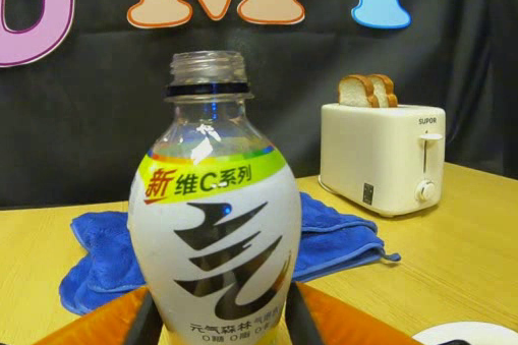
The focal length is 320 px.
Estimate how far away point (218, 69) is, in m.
0.100
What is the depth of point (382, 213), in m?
0.376
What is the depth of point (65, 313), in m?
0.211
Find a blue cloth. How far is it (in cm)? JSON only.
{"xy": [341, 245], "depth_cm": 26.5}
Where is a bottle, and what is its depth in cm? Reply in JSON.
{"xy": [214, 210], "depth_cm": 9.0}
